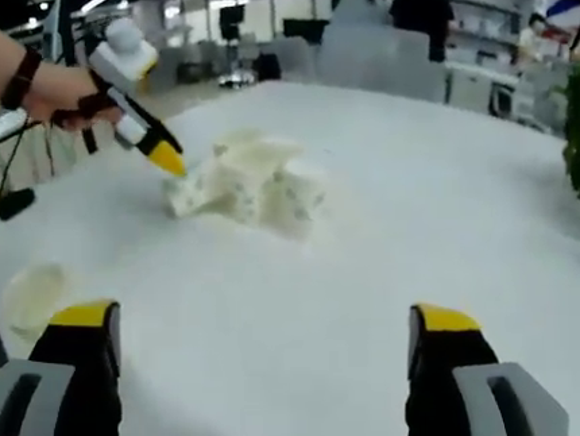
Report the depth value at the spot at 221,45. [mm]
4487 millimetres.
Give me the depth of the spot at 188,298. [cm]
27.0 centimetres.
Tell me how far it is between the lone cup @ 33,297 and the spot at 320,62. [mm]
1177 millimetres.
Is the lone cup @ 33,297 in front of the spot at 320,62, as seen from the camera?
Yes.
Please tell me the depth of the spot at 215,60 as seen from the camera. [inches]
183.8 inches.
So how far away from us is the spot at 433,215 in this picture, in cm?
37.6 centimetres.
